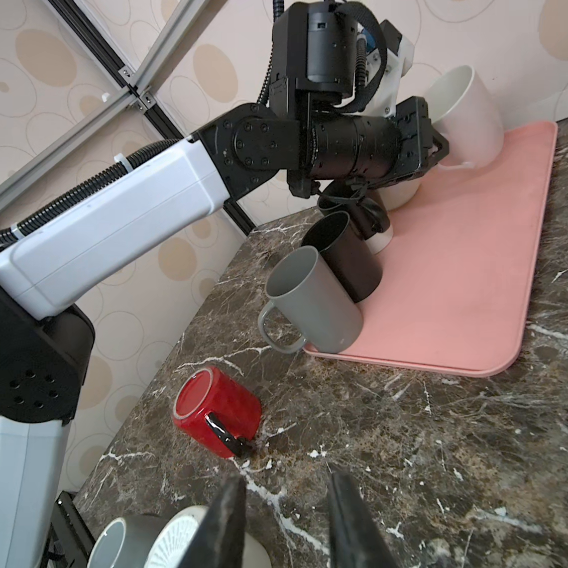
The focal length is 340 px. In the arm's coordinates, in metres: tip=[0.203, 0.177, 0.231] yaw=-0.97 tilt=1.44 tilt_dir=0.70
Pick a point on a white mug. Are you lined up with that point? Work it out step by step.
White mug: at (462, 109)
Spot straight below the gripper: below the image
Offset right in the image ≈ 0.182 m
Offset up in the image ≈ 0.376 m
Image right, in the arm's axes = (cos(yaw), sin(yaw)) = (cos(-0.97), sin(-0.97)) = (0.565, -0.825)
Image up, in the arm's axes = (-sin(yaw), cos(yaw)) = (0.825, 0.565)
Move = offset right * image right + offset up * image up = 0.182 * (0.565, -0.825) + 0.376 * (0.825, 0.565) = (0.413, 0.062) m
Goal = tip + move = (0.203, 0.177) + (0.413, 0.062) = (0.616, 0.239) m
Length of the move = sqrt(0.413^2 + 0.062^2) = 0.418 m
Lined up (within 0.02 m)? 0.418 >= 0.02, so no
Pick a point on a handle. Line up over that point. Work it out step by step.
Handle: at (238, 444)
Spot straight below the gripper: below the image
Offset right in the image ≈ -0.204 m
Offset up in the image ≈ 0.180 m
Image right, in the arm's axes = (cos(yaw), sin(yaw)) = (cos(-0.97), sin(-0.97)) = (0.565, -0.825)
Image up, in the arm's axes = (-sin(yaw), cos(yaw)) = (0.825, 0.565)
Move = offset right * image right + offset up * image up = -0.204 * (0.565, -0.825) + 0.180 * (0.825, 0.565) = (0.033, 0.270) m
Goal = tip + move = (0.203, 0.177) + (0.033, 0.270) = (0.236, 0.447) m
Length of the move = sqrt(0.033^2 + 0.270^2) = 0.272 m
Lined up before moving (within 0.02 m)? 0.272 >= 0.02, so no
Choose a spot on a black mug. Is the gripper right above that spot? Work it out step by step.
Black mug: at (342, 258)
Spot straight below the gripper: below the image
Offset right in the image ≈ -0.011 m
Offset up in the image ≈ 0.330 m
Image right, in the arm's axes = (cos(yaw), sin(yaw)) = (cos(-0.97), sin(-0.97)) = (0.565, -0.825)
Image up, in the arm's axes = (-sin(yaw), cos(yaw)) = (0.825, 0.565)
Move = offset right * image right + offset up * image up = -0.011 * (0.565, -0.825) + 0.330 * (0.825, 0.565) = (0.266, 0.196) m
Goal = tip + move = (0.203, 0.177) + (0.266, 0.196) = (0.469, 0.373) m
Length of the move = sqrt(0.266^2 + 0.196^2) = 0.330 m
Lined up (within 0.02 m)? 0.330 >= 0.02, so no
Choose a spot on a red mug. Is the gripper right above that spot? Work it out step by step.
Red mug: at (214, 407)
Spot straight below the gripper: below the image
Offset right in the image ≈ -0.213 m
Offset up in the image ≈ 0.210 m
Image right, in the arm's axes = (cos(yaw), sin(yaw)) = (cos(-0.97), sin(-0.97)) = (0.565, -0.825)
Image up, in the arm's axes = (-sin(yaw), cos(yaw)) = (0.825, 0.565)
Move = offset right * image right + offset up * image up = -0.213 * (0.565, -0.825) + 0.210 * (0.825, 0.565) = (0.053, 0.294) m
Goal = tip + move = (0.203, 0.177) + (0.053, 0.294) = (0.256, 0.471) m
Length of the move = sqrt(0.053^2 + 0.294^2) = 0.299 m
Lined up (within 0.02 m)? 0.299 >= 0.02, so no
